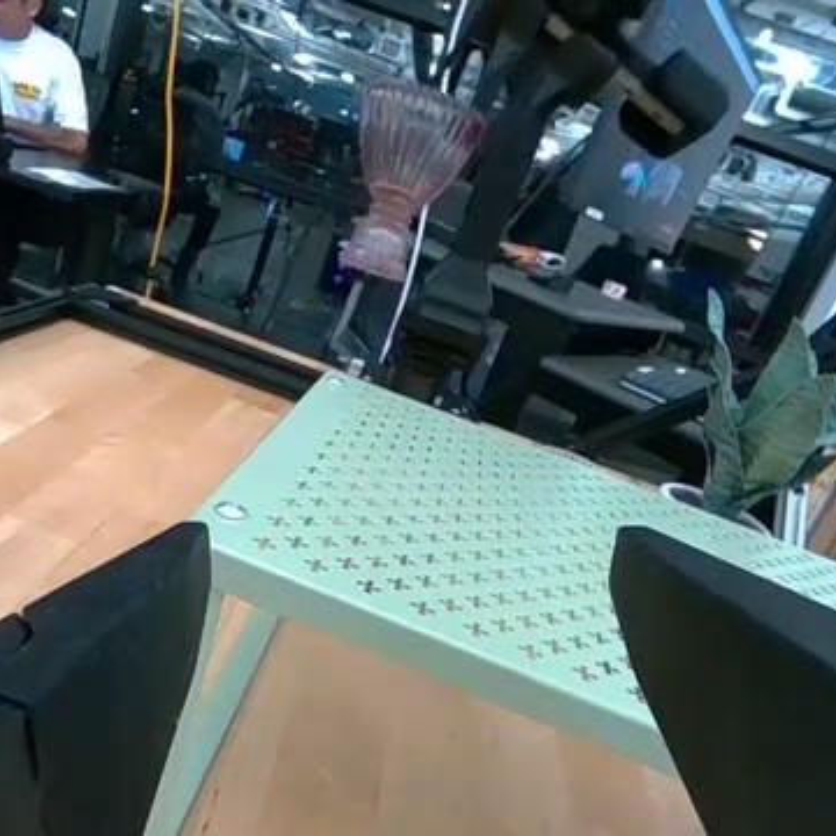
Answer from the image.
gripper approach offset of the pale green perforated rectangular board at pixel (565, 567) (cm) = 14
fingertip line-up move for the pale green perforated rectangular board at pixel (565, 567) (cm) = 7 to the right, 8 down
